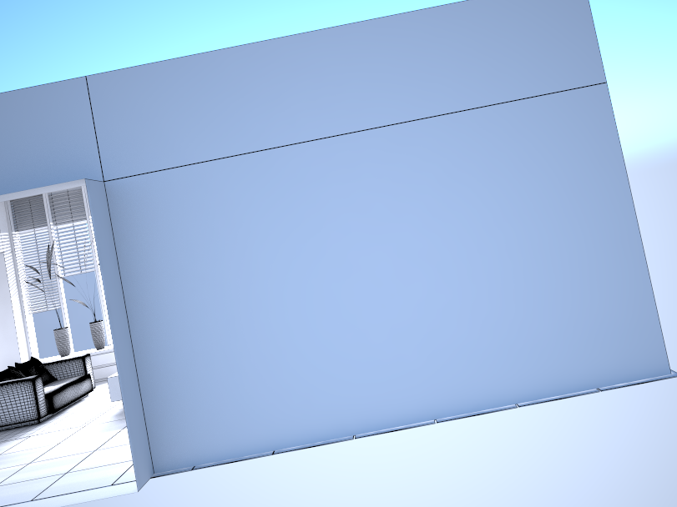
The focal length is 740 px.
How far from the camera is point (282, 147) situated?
5570 mm

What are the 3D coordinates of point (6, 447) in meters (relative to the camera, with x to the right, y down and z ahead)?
(-3.39, 1.97, 7.90)

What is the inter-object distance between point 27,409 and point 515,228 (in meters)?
6.17

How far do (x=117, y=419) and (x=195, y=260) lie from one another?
3.29m

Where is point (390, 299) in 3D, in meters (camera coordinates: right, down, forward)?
(0.39, 0.34, 5.56)

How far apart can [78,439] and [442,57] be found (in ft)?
16.9

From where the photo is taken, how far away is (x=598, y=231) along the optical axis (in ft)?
17.9

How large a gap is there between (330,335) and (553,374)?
1.68m

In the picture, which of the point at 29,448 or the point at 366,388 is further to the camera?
the point at 29,448

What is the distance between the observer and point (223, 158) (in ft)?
18.4

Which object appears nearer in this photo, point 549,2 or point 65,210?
point 549,2

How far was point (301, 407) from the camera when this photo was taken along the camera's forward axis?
5634 millimetres

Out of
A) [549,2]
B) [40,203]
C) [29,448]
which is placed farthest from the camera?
[40,203]

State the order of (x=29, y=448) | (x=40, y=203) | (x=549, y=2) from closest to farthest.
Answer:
(x=549, y=2) → (x=29, y=448) → (x=40, y=203)

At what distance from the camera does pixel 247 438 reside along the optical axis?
18.6 ft

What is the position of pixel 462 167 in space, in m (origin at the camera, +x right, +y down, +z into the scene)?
(0.94, -0.65, 5.49)

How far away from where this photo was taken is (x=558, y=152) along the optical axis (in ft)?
17.9

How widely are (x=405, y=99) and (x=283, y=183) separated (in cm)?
112

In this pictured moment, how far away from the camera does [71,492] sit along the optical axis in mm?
5691

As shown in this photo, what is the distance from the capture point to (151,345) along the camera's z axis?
224 inches

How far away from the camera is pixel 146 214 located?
5.65 m

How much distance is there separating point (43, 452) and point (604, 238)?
5475 mm
